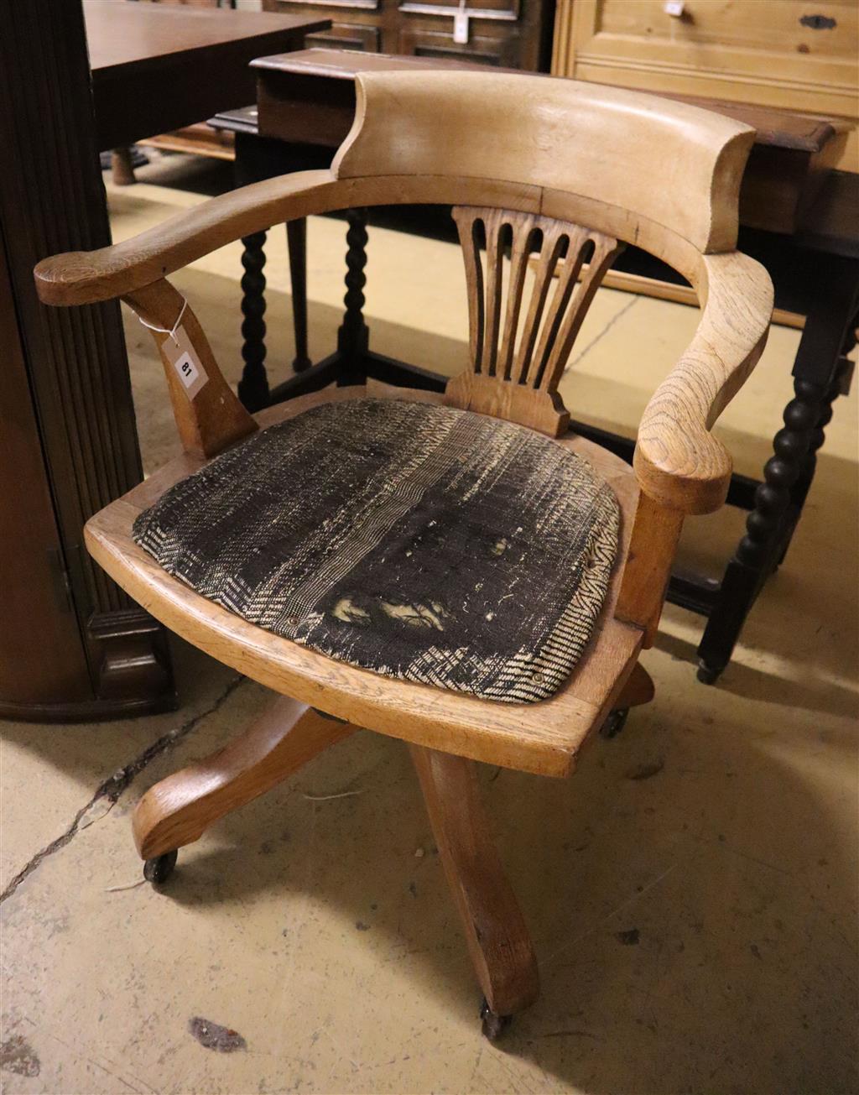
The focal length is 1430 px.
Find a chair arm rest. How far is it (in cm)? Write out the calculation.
Location: (183, 239)
Opposite edges: (39, 294), (336, 179)
Size in pixels = sqrt((336 - 39)**2 + (294 - 179)**2) = 318 px
Physical size ~ 28.1 cm
Distance from the camera = focal length * physical size / size in pixels = 1430 * 28.1 / 318 = 126.4 cm
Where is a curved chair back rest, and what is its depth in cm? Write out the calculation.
Location: (555, 143)
Opposite edges: (358, 111), (739, 176)
Size in pixels = sqrt((739 - 358)**2 + (176 - 111)**2) = 387 px
Physical size ~ 37.4 cm
Distance from the camera = focal length * physical size / size in pixels = 1430 * 37.4 / 387 = 138.2 cm
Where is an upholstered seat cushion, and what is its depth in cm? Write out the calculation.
Location: (403, 543)
Opposite edges: (147, 510), (610, 573)
Size in pixels = sqrt((610 - 147)**2 + (573 - 510)**2) = 467 px
Physical size ~ 40.7 cm
Distance from the camera = focal length * physical size / size in pixels = 1430 * 40.7 / 467 = 124.6 cm
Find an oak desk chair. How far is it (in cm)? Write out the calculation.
Location: (429, 453)
Opposite edges: (160, 880), (574, 86)
Size in pixels = sqrt((574 - 160)**2 + (880 - 86)**2) = 895 px
Physical size ~ 81.2 cm
Distance from the camera = focal length * physical size / size in pixels = 1430 * 81.2 / 895 = 129.7 cm
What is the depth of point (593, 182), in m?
1.377
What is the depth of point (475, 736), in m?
1.104
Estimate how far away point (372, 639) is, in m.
1.152
